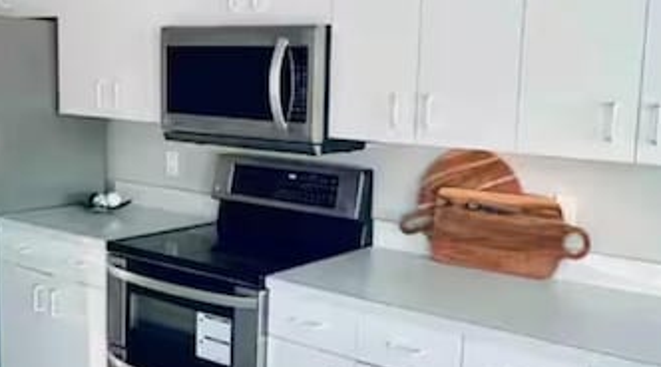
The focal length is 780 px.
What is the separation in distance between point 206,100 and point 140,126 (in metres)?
0.94

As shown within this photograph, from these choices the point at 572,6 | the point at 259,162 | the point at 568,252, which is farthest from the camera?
the point at 259,162

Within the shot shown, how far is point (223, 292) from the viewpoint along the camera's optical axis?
8.32 ft

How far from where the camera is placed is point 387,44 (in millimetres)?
2440

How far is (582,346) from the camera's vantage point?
1.90 meters

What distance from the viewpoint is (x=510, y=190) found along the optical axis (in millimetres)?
2588

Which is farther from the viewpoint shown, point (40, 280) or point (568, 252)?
point (40, 280)

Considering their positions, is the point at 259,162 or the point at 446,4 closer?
the point at 446,4

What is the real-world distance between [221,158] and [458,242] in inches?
45.2

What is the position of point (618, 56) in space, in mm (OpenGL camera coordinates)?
(760, 334, -2012)

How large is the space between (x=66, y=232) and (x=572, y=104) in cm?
205

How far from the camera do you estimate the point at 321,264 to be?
2635mm

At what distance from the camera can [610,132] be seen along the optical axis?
80.2 inches

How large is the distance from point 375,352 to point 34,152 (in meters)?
2.03

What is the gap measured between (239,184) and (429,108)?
110 cm

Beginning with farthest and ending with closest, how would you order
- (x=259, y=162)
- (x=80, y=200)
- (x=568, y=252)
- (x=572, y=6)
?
(x=80, y=200) → (x=259, y=162) → (x=568, y=252) → (x=572, y=6)

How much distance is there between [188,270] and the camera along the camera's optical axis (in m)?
2.63

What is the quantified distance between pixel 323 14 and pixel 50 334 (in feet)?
5.74

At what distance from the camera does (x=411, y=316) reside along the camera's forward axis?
2.17m

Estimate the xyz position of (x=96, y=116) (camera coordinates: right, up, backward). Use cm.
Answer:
(-100, 29, -340)

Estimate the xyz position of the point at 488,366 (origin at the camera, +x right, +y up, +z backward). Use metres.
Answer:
(0.42, -0.48, -2.05)

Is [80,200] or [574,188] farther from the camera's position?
[80,200]

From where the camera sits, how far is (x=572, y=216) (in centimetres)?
249
